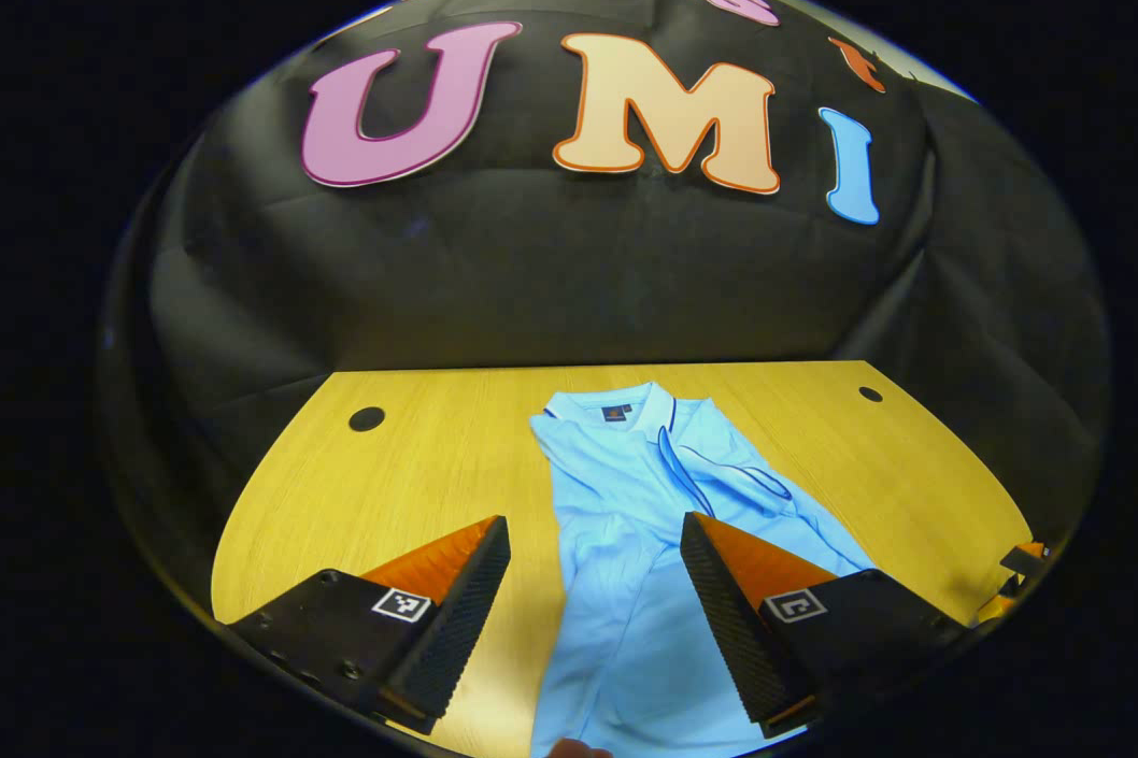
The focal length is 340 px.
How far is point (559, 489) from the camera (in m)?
0.319
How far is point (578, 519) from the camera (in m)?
0.289
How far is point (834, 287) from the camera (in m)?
0.526
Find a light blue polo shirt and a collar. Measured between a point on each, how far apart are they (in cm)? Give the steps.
Light blue polo shirt: at (650, 454), depth ≈ 37.0 cm
Collar: at (573, 405), depth ≈ 45.5 cm
Offset in the image plane ≈ 10.6 cm
Depth offset = 45.5 - 37.0 = 8.5 cm
Distance = √(offset in the image plane² + depth offset²) = √(10.6² + 8.5²) = 13.6 cm
